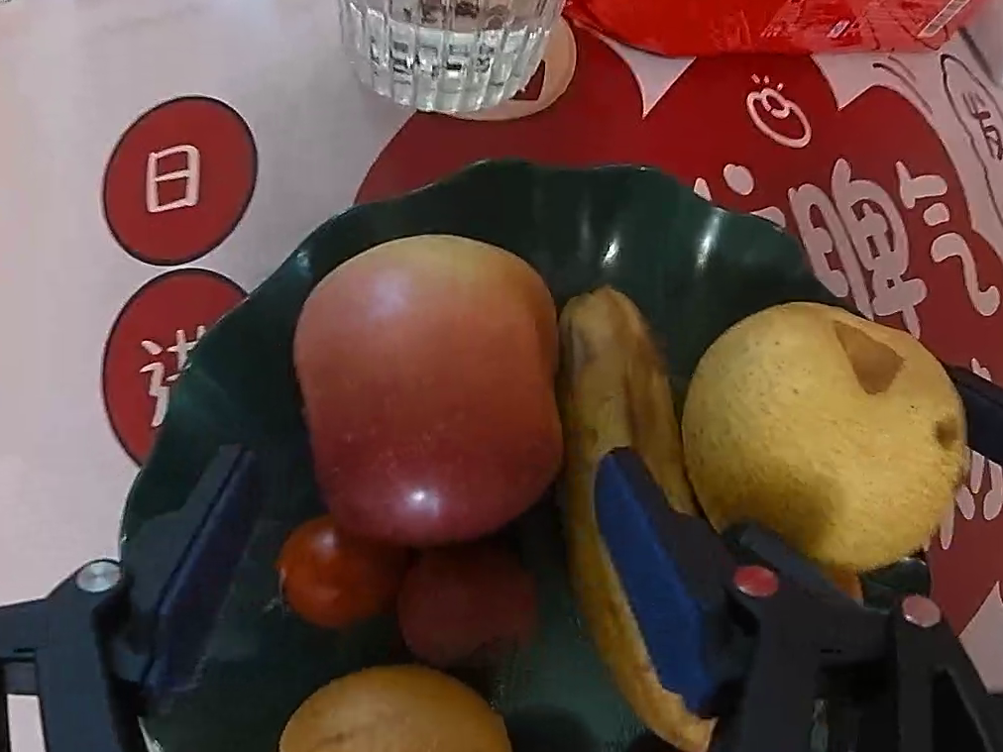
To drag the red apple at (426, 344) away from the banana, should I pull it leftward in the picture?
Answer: yes
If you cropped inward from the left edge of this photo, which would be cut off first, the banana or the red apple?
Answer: the red apple
